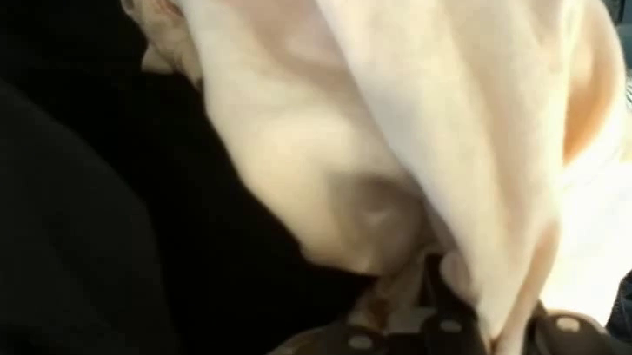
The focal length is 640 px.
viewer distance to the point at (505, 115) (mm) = 131
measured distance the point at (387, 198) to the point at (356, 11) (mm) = 42
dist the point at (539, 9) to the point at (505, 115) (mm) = 26
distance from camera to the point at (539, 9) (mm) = 137
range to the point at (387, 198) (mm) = 146
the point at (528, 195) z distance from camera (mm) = 128
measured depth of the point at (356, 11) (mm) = 134
